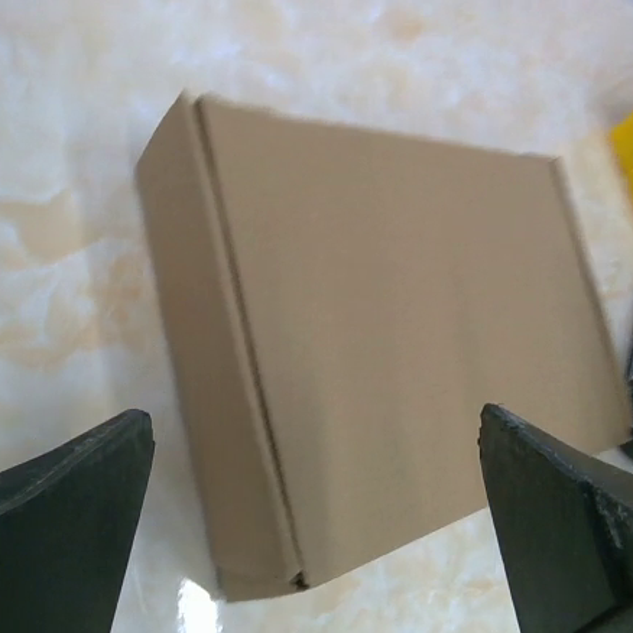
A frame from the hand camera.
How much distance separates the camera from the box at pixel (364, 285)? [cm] About 23.8 cm.
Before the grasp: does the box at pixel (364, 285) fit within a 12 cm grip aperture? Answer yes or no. No.
